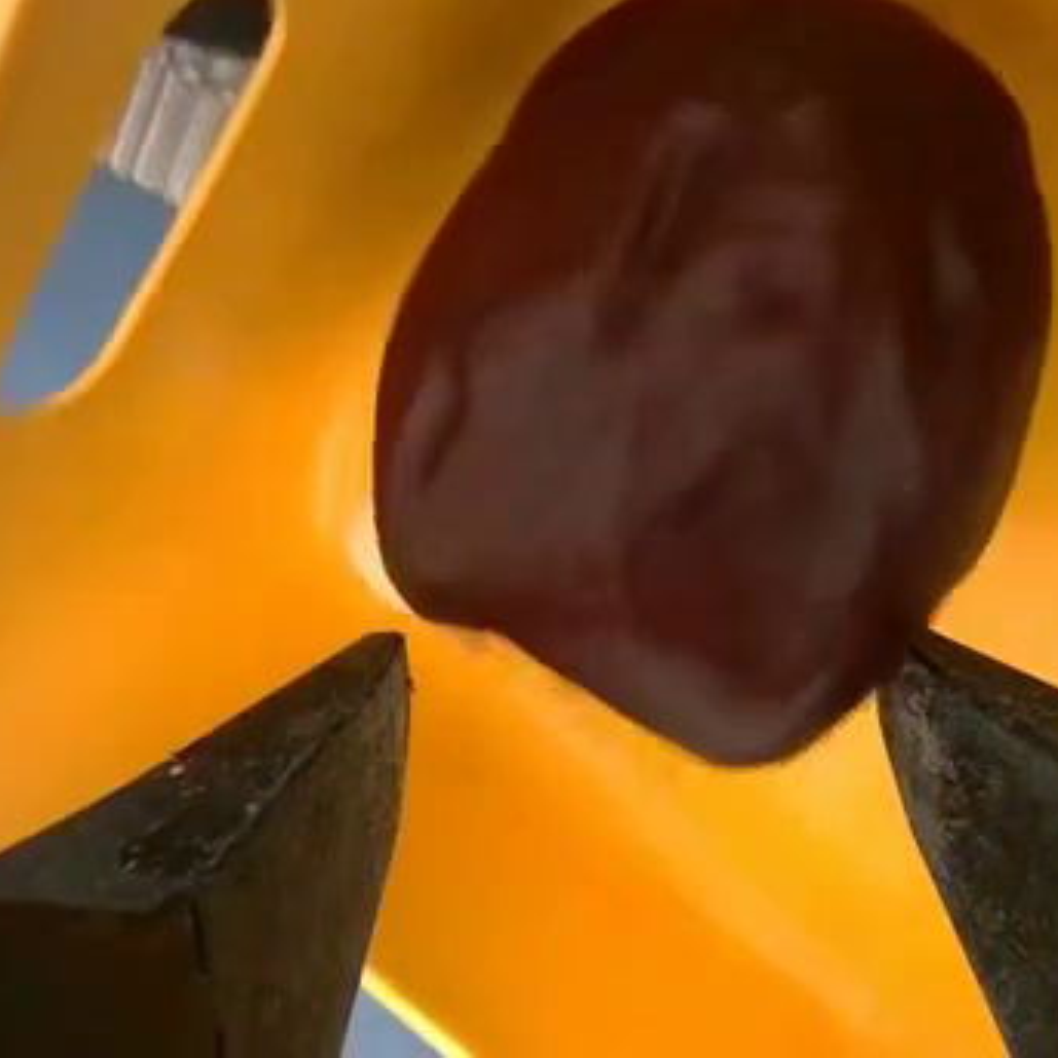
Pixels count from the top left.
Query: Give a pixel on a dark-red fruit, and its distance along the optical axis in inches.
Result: (710, 350), 3.4 inches
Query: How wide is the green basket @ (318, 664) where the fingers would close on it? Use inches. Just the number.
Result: Not in this picture.
